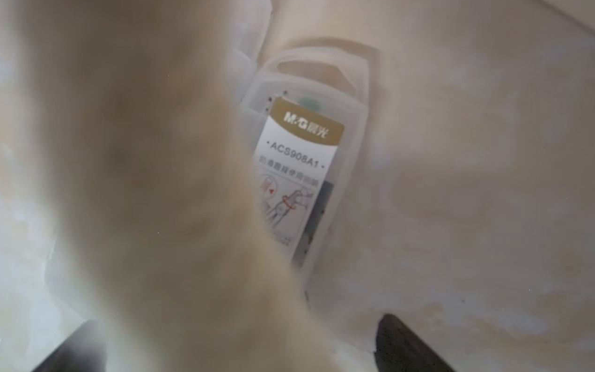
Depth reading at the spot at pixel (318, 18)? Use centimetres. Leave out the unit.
12
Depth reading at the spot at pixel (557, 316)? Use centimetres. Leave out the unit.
13
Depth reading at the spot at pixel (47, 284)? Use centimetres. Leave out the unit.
12
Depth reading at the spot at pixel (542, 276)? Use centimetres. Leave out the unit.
13
